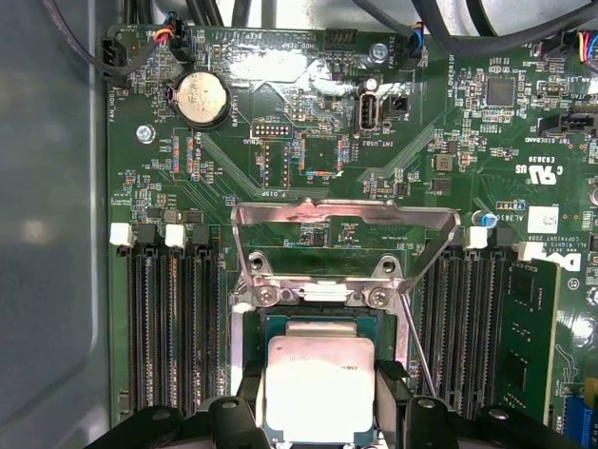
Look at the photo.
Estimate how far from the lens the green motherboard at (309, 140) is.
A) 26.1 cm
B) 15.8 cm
B
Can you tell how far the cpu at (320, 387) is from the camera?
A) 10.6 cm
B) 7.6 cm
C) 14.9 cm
C
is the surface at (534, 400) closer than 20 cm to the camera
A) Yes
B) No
A
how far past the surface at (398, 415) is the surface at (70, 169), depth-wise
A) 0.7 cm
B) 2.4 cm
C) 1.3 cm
B
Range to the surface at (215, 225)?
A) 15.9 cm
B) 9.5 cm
A
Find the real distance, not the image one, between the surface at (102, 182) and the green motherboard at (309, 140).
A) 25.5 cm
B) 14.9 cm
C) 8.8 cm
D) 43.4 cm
C
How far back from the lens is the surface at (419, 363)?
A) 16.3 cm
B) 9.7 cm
A
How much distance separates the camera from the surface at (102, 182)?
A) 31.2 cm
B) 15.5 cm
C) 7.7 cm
B
